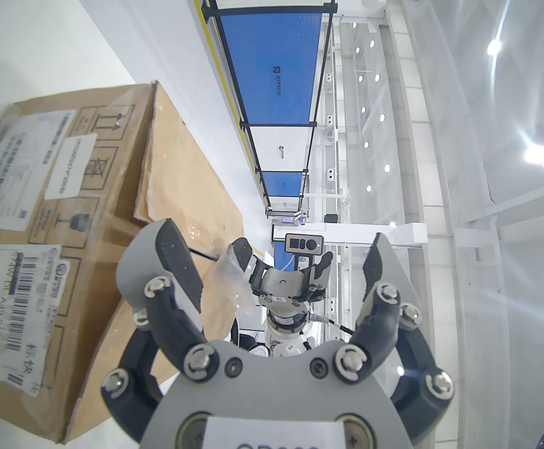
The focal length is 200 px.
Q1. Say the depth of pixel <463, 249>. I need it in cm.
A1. 452.6

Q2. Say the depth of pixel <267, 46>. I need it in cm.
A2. 197.7

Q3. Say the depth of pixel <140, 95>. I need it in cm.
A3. 14.8

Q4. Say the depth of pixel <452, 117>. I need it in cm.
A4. 443.7

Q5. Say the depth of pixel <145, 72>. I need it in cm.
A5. 112.4

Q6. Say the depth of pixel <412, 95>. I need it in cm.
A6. 523.5

